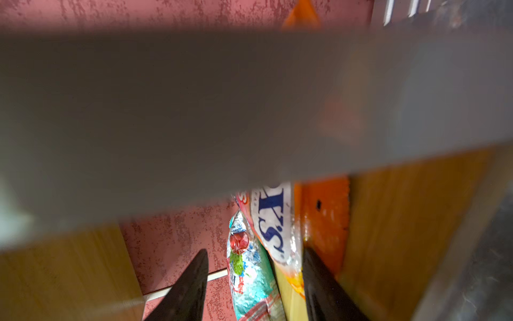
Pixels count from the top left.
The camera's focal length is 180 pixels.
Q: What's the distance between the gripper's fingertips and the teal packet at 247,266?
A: Approx. 0.077 m.
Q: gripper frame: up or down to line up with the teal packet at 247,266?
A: Down.
